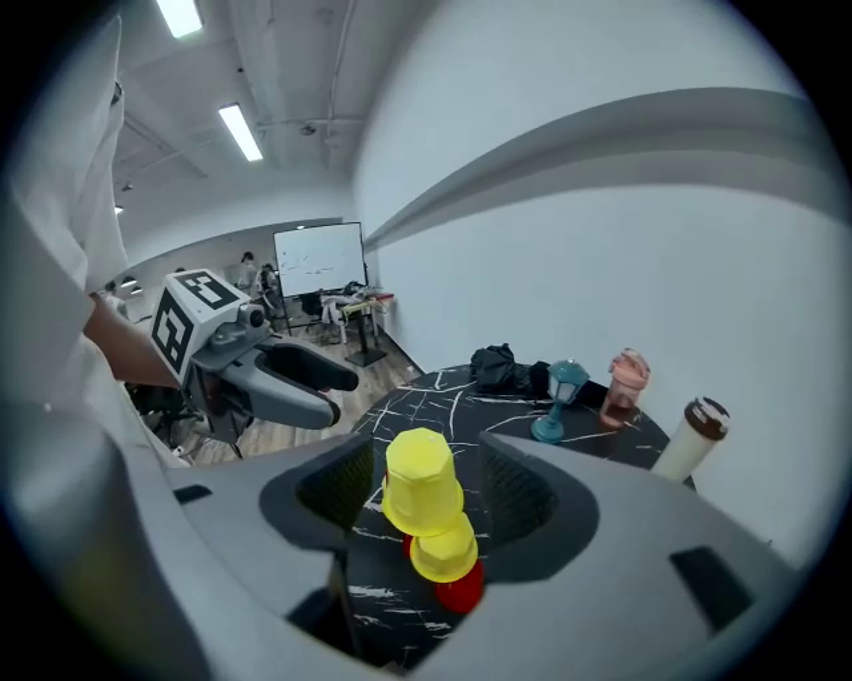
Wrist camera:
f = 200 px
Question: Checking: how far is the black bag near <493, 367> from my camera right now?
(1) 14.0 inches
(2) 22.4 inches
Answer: 2

